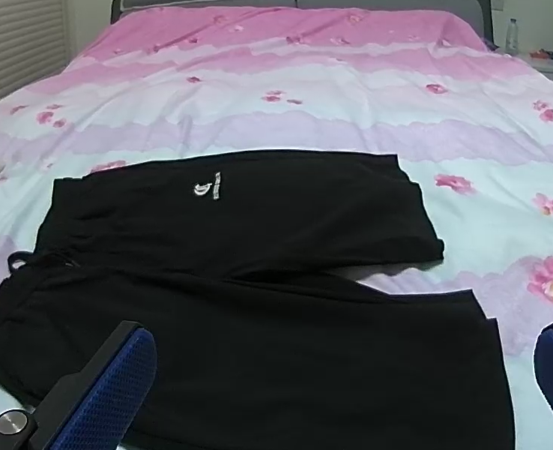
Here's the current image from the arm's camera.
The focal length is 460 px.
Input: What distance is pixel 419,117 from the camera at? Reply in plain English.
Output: Pixel 419,117 appears at a camera distance of 83 centimeters.
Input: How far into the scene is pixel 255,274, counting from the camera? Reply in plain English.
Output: Looking through the camera, pixel 255,274 is about 50 centimeters away.
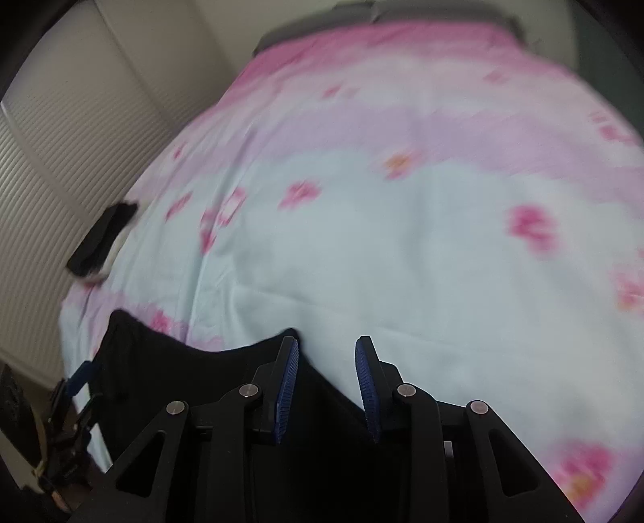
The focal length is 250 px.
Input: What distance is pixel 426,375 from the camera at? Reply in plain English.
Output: Pixel 426,375 appears at a camera distance of 16 centimeters.
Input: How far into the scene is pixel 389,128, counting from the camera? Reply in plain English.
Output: Looking through the camera, pixel 389,128 is about 30 centimeters away.
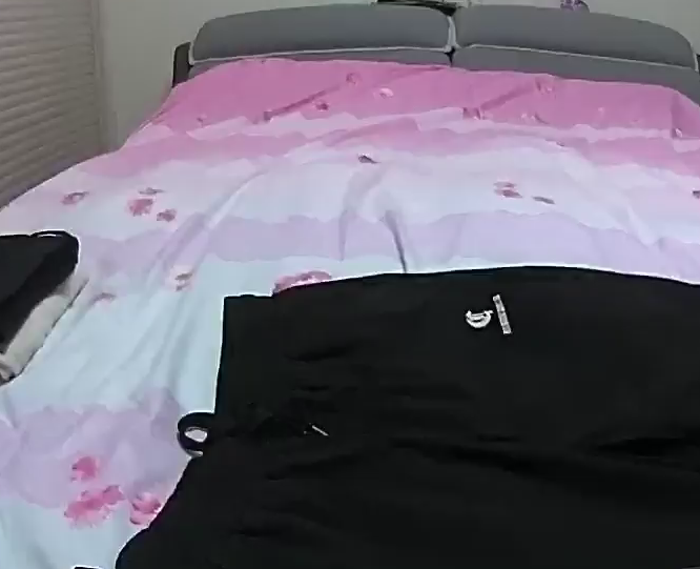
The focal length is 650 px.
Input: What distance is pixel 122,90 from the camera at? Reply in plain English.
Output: Pixel 122,90 appears at a camera distance of 254 centimeters.
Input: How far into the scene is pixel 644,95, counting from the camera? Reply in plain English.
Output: Looking through the camera, pixel 644,95 is about 168 centimeters away.
